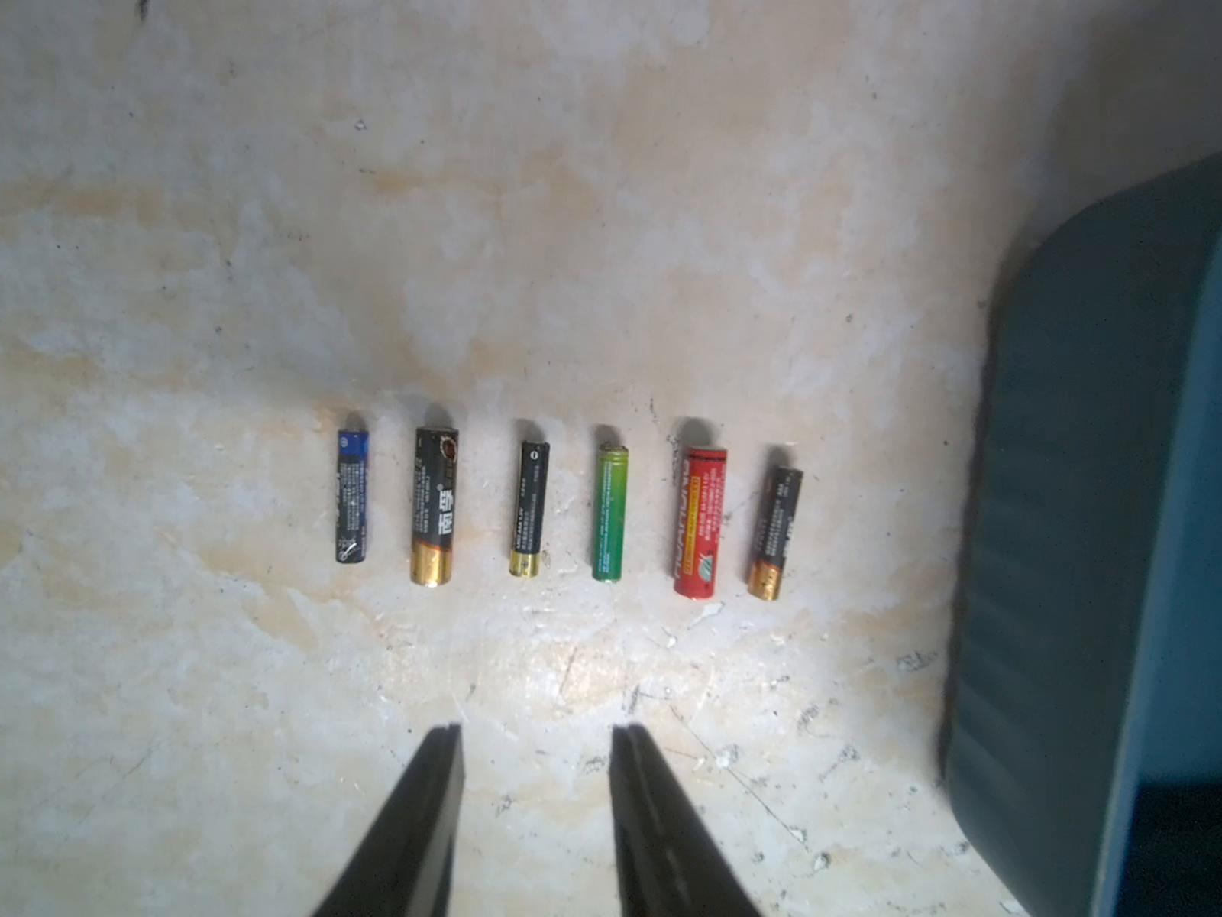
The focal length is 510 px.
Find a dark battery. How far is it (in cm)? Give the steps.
Pixel: (433, 520)
Endpoints: (430, 586), (437, 427)
Apparent size = sqrt((437 - 430)^2 + (586 - 427)^2) = 159 px
Real size: about 4.9 cm
Depth = focal length * real size / apparent size = 510 * 4.9 / 159 = 15.7 cm
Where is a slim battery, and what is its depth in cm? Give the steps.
Pixel: (535, 450)
Endpoints: (523, 576), (535, 443)
Apparent size = sqrt((535 - 523)^2 + (576 - 443)^2) = 134 px
Real size: about 4.2 cm
Depth = focal length * real size / apparent size = 510 * 4.2 / 134 = 16.0 cm
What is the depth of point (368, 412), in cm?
17.3
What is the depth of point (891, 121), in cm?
16.3
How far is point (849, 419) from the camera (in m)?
0.176
